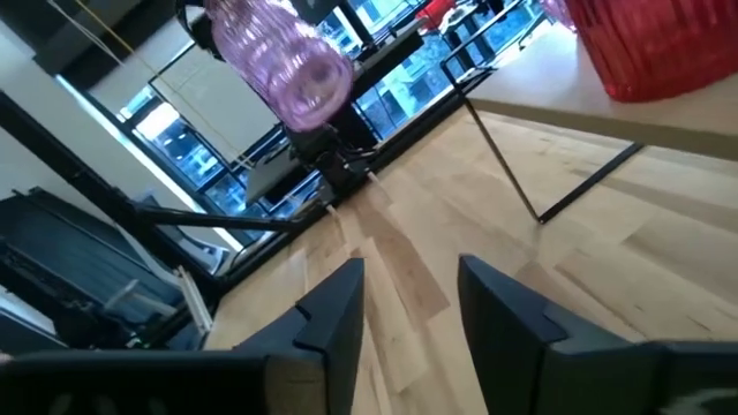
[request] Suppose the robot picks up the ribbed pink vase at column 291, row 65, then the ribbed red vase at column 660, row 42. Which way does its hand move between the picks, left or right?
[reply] right
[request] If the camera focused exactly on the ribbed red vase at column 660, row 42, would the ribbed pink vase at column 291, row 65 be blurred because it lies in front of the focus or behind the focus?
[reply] behind the focus
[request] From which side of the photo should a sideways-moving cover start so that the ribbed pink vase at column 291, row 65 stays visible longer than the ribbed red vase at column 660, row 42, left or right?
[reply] right
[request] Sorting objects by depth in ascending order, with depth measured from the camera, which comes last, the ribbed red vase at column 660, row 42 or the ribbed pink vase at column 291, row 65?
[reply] the ribbed pink vase
